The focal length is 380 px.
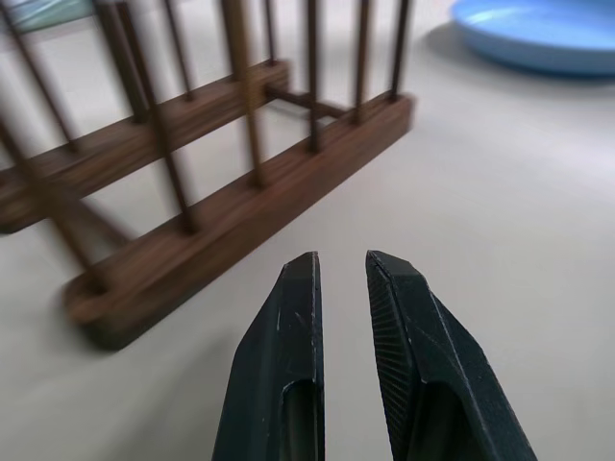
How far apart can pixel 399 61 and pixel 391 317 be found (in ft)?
0.601

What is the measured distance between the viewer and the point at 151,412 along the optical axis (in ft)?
0.371

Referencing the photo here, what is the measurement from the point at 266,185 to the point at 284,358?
11.4cm

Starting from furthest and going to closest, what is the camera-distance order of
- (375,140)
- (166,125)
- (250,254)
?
(375,140) > (250,254) > (166,125)

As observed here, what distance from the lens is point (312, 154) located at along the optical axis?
185 mm

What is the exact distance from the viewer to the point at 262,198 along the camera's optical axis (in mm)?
162

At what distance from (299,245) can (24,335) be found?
108mm

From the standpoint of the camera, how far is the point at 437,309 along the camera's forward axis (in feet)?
0.231

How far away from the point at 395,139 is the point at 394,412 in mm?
184

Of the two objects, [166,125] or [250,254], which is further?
[250,254]

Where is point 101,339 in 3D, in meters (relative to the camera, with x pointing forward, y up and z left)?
(0.124, -0.036, 0.067)

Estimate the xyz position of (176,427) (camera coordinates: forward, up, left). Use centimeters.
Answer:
(10.9, -5.7, 3.7)

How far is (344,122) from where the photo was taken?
0.681 feet

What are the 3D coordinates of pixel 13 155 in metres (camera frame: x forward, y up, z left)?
(0.089, 0.018, 0.069)

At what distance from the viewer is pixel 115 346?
0.127 metres

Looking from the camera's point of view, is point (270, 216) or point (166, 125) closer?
point (166, 125)

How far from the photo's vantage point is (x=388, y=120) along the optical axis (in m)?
0.214

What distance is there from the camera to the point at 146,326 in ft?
0.439

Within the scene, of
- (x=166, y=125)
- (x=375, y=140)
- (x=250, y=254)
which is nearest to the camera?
(x=166, y=125)

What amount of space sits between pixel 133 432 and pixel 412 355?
0.090 metres

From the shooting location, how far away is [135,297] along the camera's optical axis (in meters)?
0.125

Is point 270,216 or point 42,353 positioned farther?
point 270,216

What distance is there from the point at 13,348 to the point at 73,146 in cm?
10.7
